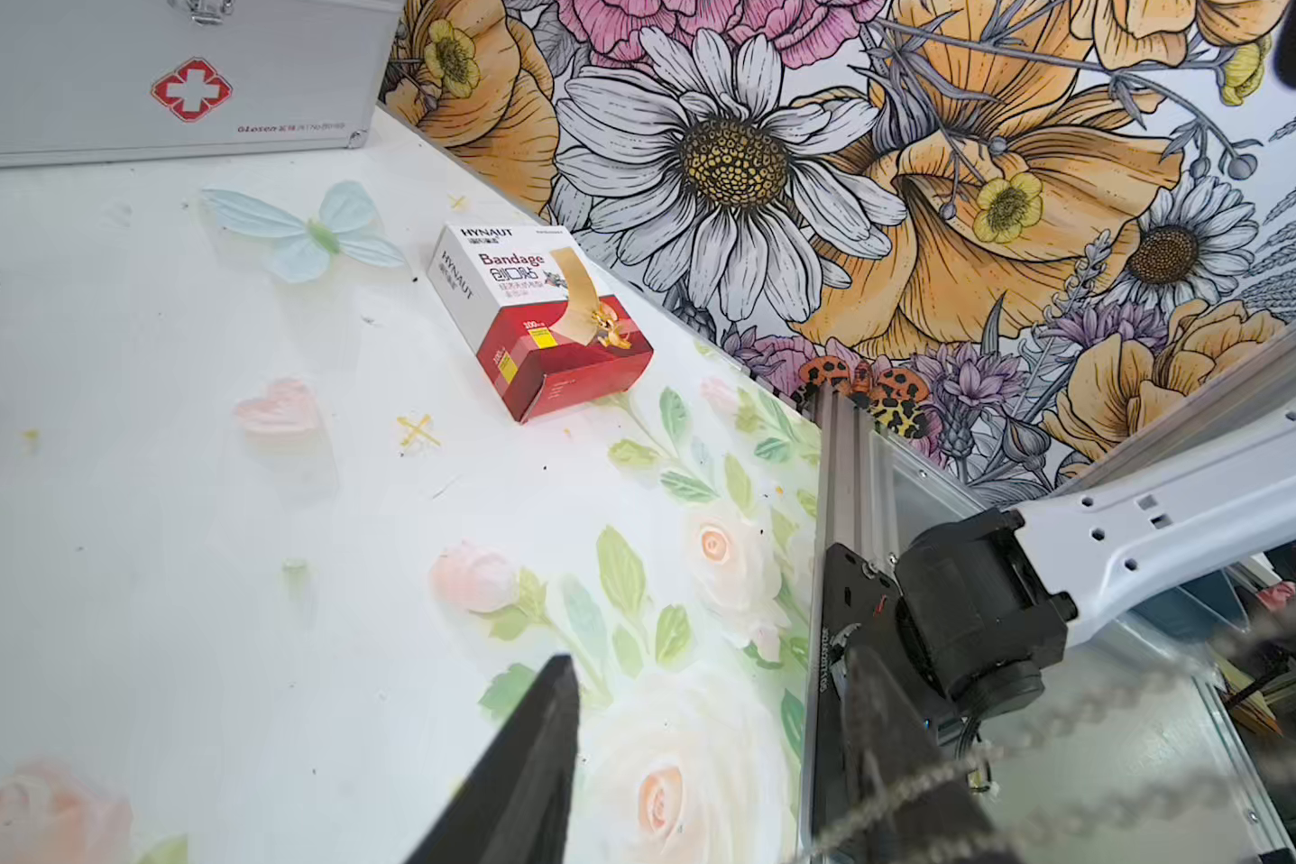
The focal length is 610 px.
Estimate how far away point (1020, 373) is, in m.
0.629
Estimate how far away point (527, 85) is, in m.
0.587
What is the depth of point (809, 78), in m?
0.536
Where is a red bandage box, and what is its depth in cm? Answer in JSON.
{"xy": [540, 319], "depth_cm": 40.6}
